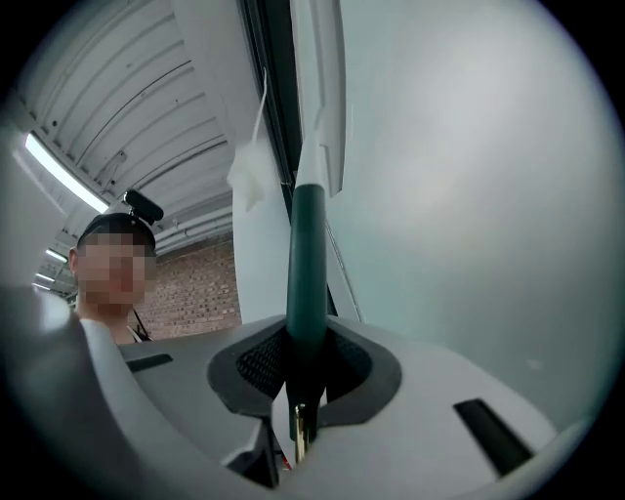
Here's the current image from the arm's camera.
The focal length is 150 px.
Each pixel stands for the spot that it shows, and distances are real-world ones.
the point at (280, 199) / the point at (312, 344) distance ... 23.5 inches.
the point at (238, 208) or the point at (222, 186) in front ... The point at (238, 208).
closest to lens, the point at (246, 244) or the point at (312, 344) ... The point at (312, 344).
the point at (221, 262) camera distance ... 68.8 inches.
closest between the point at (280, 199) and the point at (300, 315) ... The point at (300, 315).
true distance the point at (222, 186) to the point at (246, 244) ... 59.9 inches.
